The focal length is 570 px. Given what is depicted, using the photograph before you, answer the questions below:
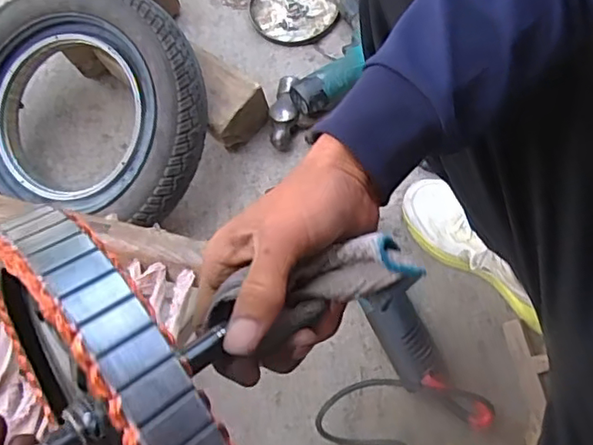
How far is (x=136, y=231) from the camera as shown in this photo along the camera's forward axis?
0.48 metres

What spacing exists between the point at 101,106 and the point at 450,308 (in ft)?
1.93

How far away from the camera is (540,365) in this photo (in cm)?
67.6

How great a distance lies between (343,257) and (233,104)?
1.548ft

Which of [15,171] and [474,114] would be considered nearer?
[474,114]

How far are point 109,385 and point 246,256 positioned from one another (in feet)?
0.43

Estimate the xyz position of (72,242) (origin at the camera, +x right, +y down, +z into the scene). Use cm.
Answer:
(-8.0, 0.6, 21.5)

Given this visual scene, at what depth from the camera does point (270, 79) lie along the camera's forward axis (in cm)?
85.2

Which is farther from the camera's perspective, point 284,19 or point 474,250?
point 284,19

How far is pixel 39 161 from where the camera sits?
0.85m

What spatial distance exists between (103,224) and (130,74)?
0.32 metres

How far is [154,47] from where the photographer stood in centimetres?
68.8

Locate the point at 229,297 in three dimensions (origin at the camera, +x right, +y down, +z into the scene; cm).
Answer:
(-3.3, 3.7, 30.6)

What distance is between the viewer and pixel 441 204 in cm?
69.5

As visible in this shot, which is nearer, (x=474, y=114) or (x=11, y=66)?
(x=474, y=114)

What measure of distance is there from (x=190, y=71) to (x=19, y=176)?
27.5 centimetres

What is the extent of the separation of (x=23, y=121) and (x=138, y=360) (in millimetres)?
786

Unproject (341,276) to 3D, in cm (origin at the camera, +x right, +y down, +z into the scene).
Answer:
(2.5, 2.7, 31.4)

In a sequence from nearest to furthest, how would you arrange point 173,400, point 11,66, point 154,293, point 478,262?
point 173,400, point 154,293, point 478,262, point 11,66

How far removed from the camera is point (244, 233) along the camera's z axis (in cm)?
31.1

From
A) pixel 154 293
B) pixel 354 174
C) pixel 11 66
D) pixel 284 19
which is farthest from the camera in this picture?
pixel 284 19

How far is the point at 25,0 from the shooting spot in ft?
2.36

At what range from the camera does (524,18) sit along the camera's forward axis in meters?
0.33
